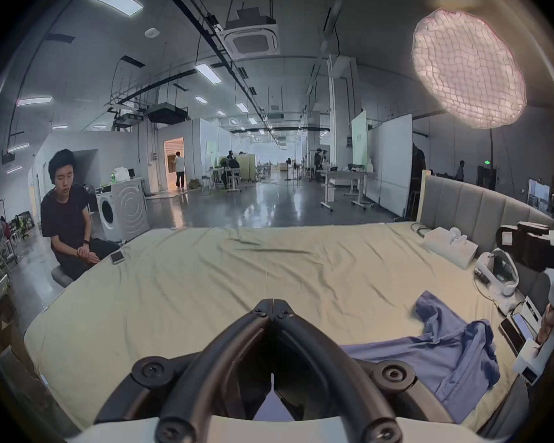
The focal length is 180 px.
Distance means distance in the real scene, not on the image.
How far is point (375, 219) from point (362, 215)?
0.940ft

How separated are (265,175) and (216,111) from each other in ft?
12.681

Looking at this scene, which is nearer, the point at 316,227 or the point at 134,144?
the point at 316,227

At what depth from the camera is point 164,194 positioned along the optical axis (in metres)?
5.728

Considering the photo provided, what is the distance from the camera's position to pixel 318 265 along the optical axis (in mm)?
634

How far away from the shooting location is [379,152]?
10.635ft

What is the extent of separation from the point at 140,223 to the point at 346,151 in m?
6.019

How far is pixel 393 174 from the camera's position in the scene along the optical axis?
2.742 m

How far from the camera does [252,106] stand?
263.58 inches

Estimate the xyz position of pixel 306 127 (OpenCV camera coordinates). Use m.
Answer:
(1.237, -4.000, 6.675)

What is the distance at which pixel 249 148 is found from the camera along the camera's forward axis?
6.953 m

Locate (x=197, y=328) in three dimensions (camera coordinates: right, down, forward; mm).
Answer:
(-198, 266, 354)

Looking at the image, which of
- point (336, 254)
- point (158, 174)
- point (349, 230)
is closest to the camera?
point (336, 254)

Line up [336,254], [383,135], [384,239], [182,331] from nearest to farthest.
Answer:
1. [182,331]
2. [336,254]
3. [384,239]
4. [383,135]

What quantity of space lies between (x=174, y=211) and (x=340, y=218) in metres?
3.571

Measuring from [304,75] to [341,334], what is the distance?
781.6 cm

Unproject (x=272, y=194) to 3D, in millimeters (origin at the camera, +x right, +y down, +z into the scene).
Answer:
(-133, -764, 4824)

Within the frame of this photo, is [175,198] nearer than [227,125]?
Yes

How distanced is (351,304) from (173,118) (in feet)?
26.198

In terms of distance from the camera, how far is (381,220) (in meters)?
2.567

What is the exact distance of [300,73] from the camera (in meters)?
5.166

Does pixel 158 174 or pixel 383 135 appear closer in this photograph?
pixel 383 135

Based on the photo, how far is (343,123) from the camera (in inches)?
203.99
